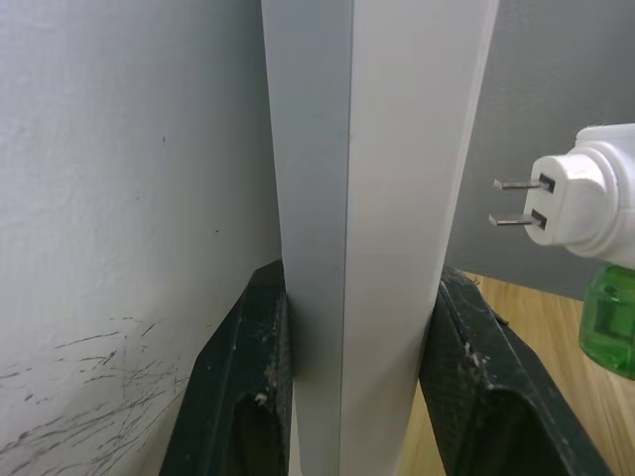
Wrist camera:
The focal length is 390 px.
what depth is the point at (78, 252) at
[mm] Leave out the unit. 71
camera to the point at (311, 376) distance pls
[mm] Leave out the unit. 82
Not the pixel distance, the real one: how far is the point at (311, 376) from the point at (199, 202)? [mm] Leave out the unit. 48
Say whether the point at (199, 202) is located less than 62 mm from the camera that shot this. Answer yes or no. No.
